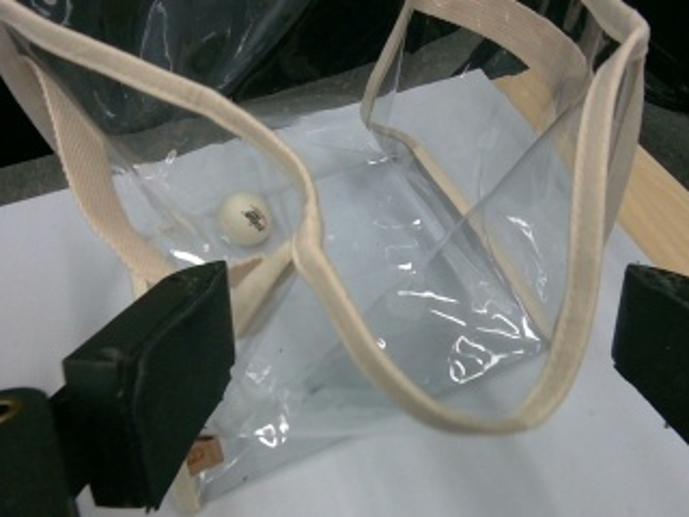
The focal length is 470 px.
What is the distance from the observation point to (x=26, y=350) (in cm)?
32.9

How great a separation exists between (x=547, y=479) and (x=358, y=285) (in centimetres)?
16.9

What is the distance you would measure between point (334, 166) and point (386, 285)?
121mm

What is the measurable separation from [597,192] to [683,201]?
32.4cm

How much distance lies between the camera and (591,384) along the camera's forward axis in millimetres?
282

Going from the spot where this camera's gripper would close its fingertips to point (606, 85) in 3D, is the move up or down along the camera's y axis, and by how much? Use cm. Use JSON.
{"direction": "up", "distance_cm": 6.1}

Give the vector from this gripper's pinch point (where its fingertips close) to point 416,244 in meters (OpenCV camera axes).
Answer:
(0.036, -0.017, 0.239)

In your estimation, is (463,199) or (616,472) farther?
(463,199)

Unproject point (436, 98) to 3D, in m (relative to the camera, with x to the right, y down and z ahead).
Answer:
(0.087, -0.152, 0.436)

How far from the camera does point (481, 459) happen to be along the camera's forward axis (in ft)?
0.87

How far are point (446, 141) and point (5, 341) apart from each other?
14.23 inches

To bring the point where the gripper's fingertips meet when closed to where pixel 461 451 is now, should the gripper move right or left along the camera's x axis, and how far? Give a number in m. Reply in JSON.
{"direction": "right", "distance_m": 0.050}

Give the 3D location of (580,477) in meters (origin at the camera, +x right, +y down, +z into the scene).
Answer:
(0.135, 0.125, 0.255)

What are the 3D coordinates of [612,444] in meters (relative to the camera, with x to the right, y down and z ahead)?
(0.158, 0.110, 0.262)

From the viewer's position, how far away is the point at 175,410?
7.3cm

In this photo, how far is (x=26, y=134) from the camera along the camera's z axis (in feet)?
4.33

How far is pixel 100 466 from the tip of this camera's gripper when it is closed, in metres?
0.07

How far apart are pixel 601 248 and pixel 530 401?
0.05 meters

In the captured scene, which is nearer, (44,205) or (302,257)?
(302,257)

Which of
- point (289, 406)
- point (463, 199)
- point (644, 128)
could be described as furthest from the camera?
point (644, 128)

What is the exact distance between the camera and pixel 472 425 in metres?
0.12

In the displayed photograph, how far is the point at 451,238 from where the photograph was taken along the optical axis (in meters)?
0.35

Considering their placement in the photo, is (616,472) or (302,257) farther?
(616,472)

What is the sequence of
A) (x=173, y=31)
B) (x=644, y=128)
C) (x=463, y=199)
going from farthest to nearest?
(x=644, y=128), (x=463, y=199), (x=173, y=31)

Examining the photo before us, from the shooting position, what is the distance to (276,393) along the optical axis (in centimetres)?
29.8

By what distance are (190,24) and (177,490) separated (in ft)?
0.81

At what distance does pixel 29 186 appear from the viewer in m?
1.32
